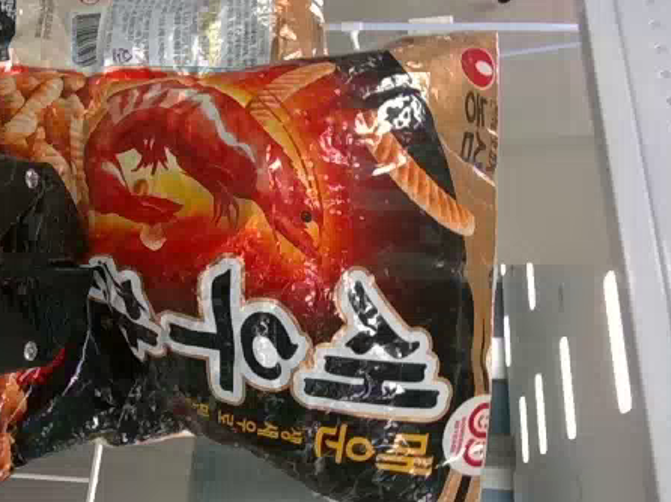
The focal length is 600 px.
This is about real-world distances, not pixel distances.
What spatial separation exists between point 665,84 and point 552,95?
1.215 meters

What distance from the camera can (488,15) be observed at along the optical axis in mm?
1572

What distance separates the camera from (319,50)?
0.317m

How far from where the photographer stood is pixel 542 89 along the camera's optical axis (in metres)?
1.443

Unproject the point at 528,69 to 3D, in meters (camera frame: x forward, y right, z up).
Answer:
(1.469, 0.462, 0.437)

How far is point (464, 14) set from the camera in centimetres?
159.1

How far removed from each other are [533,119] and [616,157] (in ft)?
3.948

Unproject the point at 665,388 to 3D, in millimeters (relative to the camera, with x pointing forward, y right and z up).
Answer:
(248, 133, -56)

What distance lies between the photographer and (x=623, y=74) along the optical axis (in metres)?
0.308

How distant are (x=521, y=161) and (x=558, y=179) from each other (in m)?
0.126

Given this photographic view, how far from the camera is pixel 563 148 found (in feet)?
4.655

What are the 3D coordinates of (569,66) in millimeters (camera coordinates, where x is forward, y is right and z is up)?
(1452, 551, 437)

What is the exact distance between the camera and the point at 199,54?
0.998 feet

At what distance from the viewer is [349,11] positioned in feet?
5.519

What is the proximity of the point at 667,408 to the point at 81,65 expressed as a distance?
1.026 feet

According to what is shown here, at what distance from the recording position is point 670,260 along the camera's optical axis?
10.59 inches
